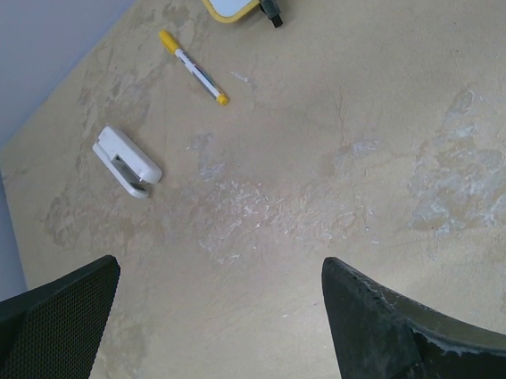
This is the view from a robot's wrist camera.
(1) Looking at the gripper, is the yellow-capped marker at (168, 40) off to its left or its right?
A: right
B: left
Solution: B
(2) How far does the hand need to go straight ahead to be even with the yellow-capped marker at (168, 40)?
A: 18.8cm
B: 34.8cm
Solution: B
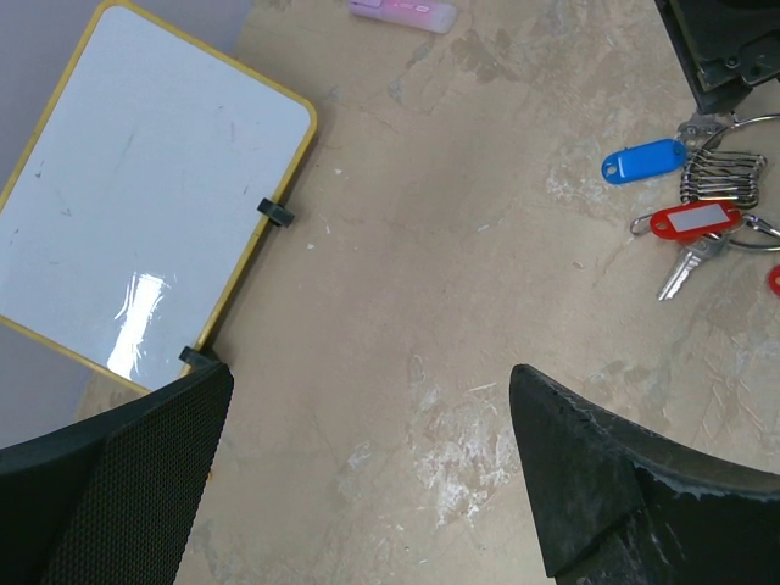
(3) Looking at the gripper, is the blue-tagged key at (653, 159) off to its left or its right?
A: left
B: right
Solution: B
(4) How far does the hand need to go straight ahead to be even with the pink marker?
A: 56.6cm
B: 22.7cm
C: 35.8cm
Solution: C
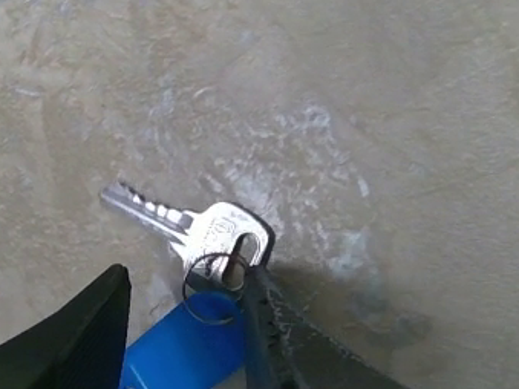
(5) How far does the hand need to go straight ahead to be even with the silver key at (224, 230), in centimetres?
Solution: 1.5cm
